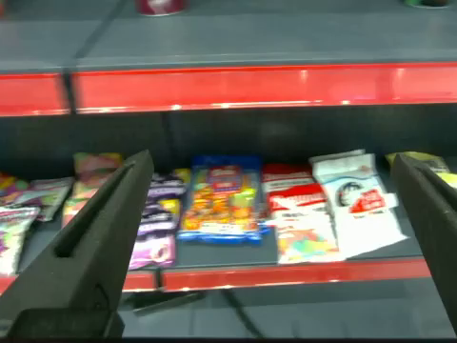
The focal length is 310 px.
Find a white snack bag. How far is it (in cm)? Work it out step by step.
Location: (368, 232)
Edges: (343, 154), (376, 248)
Size in the image = √((376 - 343)² + (248 - 154)²) = 100 px
True size ≈ 22.5 cm
Depth = focal length · true size / size in the image = 310 · 22.5 / 100 = 69.8 cm
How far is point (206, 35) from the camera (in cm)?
36.1
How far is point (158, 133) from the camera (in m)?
0.74
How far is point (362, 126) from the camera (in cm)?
74.9
